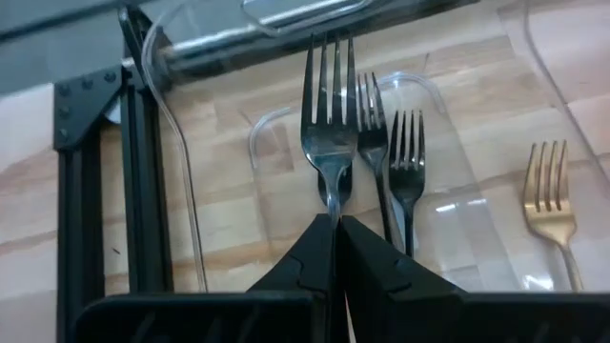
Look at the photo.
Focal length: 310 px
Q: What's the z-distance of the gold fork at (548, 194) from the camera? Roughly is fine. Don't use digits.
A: one hundred ninety-three millimetres
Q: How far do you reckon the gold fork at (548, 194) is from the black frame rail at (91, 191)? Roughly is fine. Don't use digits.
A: three hundred twenty millimetres
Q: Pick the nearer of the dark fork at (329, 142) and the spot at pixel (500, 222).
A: the dark fork at (329, 142)
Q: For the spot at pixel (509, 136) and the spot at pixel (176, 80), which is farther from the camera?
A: the spot at pixel (176, 80)
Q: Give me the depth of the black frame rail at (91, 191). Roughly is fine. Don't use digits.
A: two hundred thirty-four millimetres
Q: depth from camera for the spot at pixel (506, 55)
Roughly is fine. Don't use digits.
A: two hundred twenty-three millimetres
